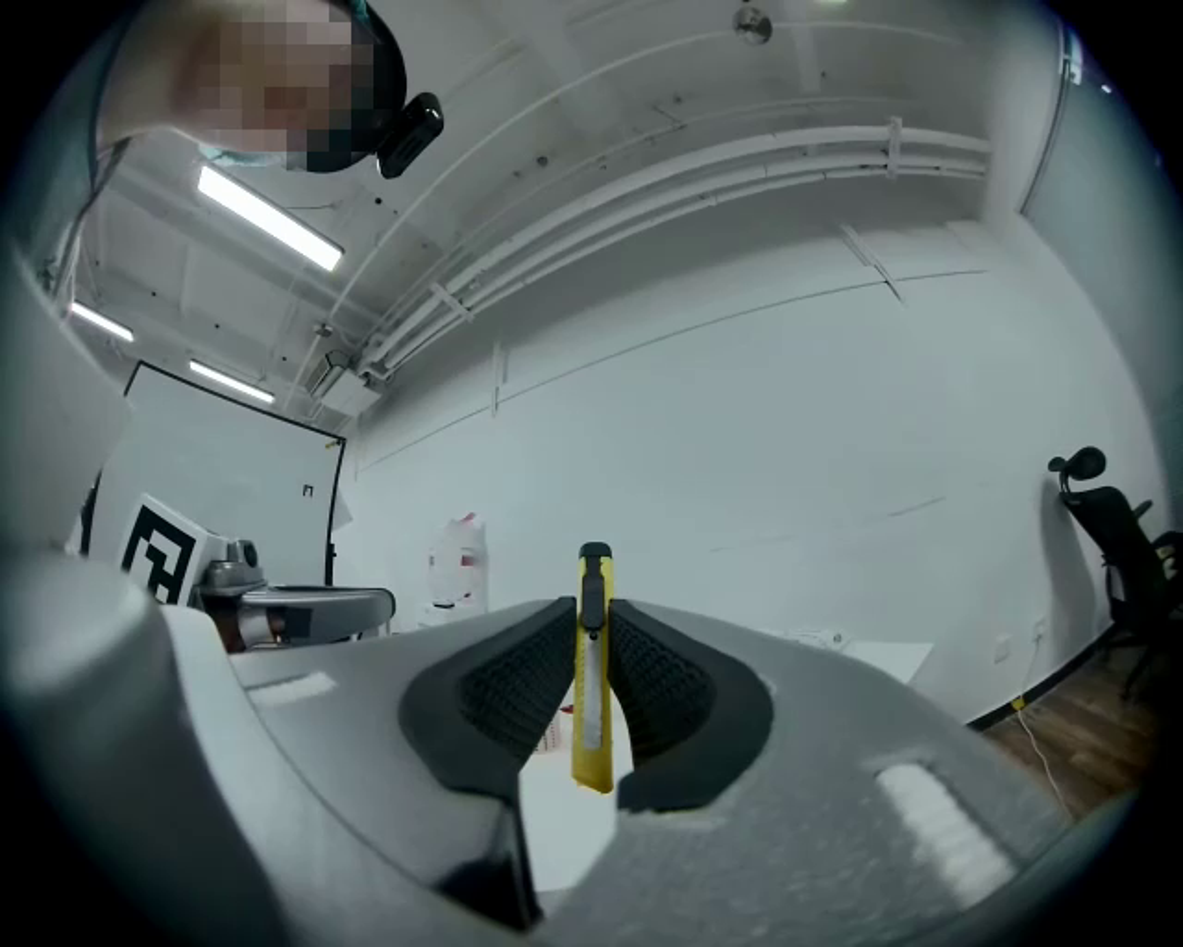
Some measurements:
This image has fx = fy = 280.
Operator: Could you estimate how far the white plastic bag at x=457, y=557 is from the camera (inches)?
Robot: 54.1 in
